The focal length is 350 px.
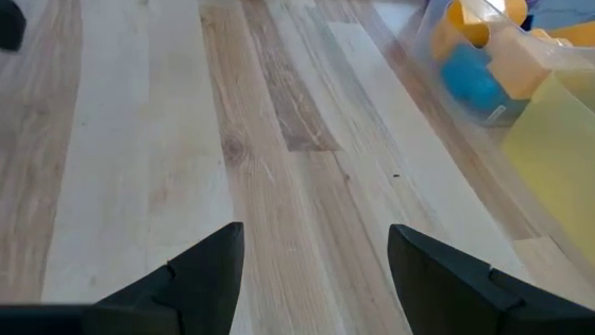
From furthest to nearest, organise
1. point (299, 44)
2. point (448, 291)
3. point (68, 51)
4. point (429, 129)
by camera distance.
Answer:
1. point (299, 44)
2. point (429, 129)
3. point (68, 51)
4. point (448, 291)

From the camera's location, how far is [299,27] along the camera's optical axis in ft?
1.150

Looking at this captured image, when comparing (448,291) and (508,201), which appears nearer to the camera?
(448,291)

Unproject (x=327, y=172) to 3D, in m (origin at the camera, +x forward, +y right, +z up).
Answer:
(0.229, 0.020, -0.004)

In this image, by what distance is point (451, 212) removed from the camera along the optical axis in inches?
9.22

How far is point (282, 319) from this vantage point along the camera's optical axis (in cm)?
16.0

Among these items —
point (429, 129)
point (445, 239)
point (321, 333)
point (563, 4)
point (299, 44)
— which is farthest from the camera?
point (563, 4)

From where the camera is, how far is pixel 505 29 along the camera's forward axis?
27.8 cm

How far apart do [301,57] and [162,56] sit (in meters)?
0.118

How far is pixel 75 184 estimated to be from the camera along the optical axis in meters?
0.178

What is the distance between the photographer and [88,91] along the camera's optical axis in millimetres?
223

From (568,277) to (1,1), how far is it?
0.333 m

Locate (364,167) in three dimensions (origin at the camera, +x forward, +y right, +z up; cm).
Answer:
(24.1, 4.6, 0.0)

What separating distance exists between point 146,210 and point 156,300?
5.23 inches

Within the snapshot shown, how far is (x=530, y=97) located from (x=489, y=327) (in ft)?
0.872

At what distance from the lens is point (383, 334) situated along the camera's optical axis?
0.168 m

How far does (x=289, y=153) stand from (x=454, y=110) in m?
0.176

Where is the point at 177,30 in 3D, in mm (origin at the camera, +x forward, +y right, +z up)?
(294, -102, 117)

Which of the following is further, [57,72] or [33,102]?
[57,72]

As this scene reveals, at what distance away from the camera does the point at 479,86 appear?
0.305 metres

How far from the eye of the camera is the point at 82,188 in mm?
177

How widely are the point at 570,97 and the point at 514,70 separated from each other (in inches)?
2.01

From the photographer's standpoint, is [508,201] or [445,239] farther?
[508,201]
